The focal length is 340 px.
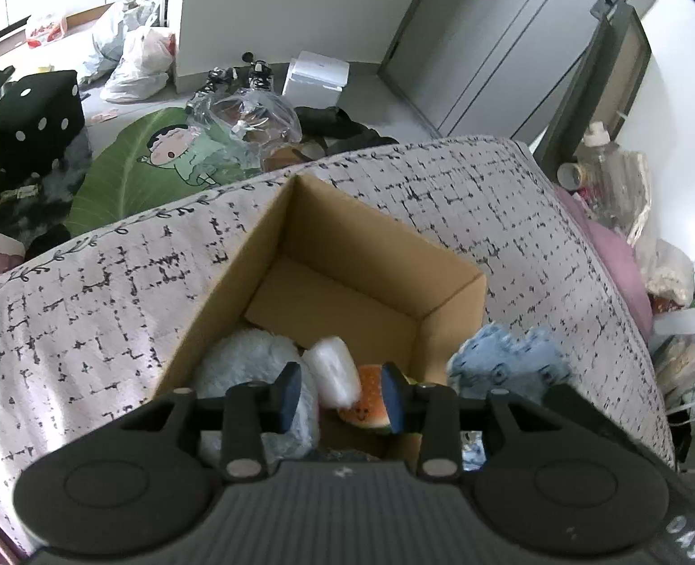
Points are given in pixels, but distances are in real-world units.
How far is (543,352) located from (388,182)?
268mm

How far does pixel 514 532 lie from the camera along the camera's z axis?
0.126 ft

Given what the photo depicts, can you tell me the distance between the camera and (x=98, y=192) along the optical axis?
27.64 inches

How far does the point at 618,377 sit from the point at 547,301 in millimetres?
189

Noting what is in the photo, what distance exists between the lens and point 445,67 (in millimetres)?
1081

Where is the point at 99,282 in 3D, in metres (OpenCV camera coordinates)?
(-0.202, -0.001, 0.219)

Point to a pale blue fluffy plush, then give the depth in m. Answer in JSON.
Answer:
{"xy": [247, 363], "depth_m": 0.166}

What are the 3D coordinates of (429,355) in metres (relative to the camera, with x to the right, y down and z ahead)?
(0.063, 0.056, 0.248)

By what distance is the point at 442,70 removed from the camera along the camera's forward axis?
1099 mm

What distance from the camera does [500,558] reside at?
0.110 feet

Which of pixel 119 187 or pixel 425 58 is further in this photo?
pixel 425 58

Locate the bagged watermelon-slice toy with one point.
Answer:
[362,397]

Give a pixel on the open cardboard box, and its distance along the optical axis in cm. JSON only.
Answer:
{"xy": [347, 242], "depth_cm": 24.7}

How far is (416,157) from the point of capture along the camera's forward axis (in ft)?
1.296

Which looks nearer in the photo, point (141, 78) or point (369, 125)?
point (141, 78)

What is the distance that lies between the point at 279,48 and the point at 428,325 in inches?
48.33

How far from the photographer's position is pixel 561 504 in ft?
0.137

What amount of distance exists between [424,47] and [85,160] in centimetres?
131.7

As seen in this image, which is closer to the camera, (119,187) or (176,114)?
(119,187)

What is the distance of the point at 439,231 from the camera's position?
36.1 cm
